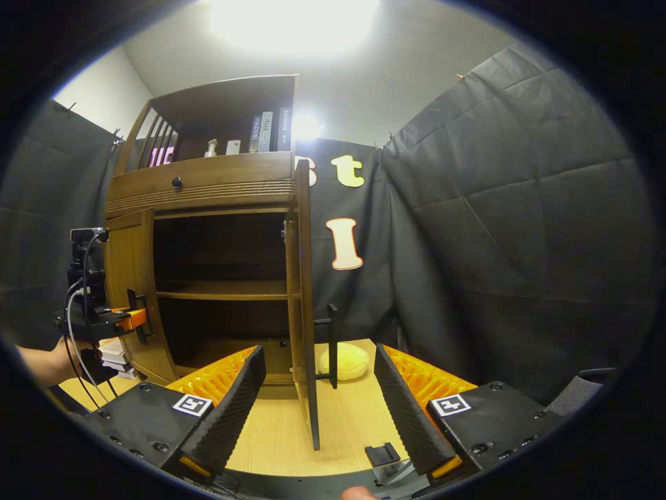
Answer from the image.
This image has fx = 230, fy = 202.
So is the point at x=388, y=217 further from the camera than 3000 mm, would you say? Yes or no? no
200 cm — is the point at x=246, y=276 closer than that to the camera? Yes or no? yes
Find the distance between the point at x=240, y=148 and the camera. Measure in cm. 74.5 cm
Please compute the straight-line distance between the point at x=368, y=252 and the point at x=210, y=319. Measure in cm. 96.6 cm
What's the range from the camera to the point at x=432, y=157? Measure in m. 0.874 m
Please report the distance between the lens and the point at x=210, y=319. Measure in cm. 80.8 cm
